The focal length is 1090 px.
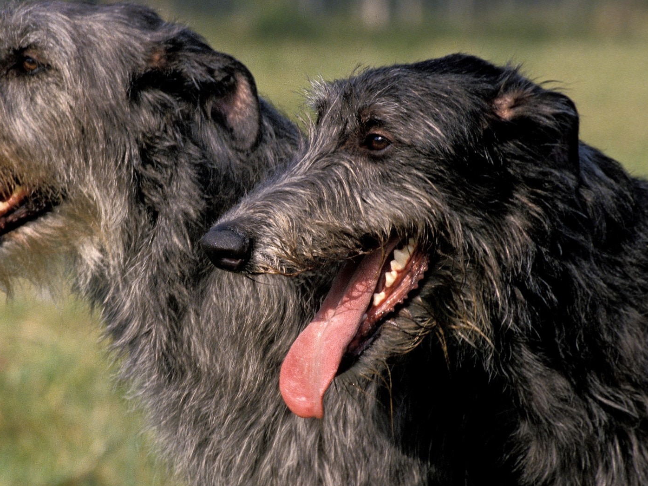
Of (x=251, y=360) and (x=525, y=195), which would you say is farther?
(x=251, y=360)

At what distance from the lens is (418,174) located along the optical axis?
2829 millimetres

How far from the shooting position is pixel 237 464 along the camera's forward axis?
3.42 m

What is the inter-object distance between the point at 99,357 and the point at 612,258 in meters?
3.73

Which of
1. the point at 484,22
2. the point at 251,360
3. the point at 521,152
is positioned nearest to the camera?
the point at 521,152

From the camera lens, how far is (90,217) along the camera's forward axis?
3633 millimetres

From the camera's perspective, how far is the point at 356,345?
285cm

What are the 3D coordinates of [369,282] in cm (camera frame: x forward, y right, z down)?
(290, 12, 10)

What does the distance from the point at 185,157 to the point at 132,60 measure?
0.40 meters

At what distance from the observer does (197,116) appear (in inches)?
139

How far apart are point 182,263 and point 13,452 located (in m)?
2.27

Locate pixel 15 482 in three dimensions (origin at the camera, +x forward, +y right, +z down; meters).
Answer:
(4.83, -1.38, 1.07)

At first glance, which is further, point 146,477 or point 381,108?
point 146,477

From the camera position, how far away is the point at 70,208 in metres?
3.64

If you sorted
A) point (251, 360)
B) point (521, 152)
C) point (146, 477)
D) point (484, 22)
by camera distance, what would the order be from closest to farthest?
point (521, 152)
point (251, 360)
point (146, 477)
point (484, 22)

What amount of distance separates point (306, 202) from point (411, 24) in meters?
36.7

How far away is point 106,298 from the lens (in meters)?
3.67

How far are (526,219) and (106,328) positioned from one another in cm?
161

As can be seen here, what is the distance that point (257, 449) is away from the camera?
3.42 metres

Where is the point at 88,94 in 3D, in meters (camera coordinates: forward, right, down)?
(3.57, -0.78, -0.49)

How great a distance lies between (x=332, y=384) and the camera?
10.9ft

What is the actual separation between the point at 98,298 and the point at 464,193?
150 cm
